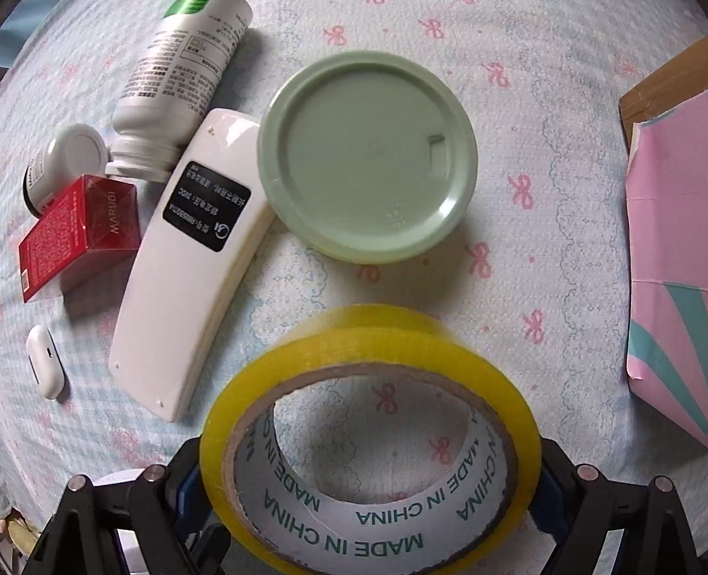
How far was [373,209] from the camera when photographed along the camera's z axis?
0.293ft

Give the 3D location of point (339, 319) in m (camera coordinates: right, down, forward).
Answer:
(-0.004, 0.008, 0.076)

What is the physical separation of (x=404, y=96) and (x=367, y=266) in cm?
7.1

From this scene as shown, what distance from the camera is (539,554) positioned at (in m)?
0.121

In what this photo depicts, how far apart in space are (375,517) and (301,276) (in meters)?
0.107

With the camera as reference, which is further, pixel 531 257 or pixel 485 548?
pixel 531 257

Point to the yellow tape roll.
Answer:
[368,440]

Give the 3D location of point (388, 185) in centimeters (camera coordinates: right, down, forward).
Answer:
(1.0, -3.0, 8.9)

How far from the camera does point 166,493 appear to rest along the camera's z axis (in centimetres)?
6.0

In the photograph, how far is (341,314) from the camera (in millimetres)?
86

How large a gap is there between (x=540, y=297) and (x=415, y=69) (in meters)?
0.106

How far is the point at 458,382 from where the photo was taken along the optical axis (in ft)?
0.209

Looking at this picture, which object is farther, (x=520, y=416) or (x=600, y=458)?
(x=600, y=458)

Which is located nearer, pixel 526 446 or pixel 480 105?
pixel 526 446

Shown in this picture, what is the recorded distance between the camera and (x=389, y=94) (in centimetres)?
8.2

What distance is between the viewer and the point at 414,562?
73 millimetres

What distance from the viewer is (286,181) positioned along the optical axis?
3.21 inches

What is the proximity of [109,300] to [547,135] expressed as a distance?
0.254 metres
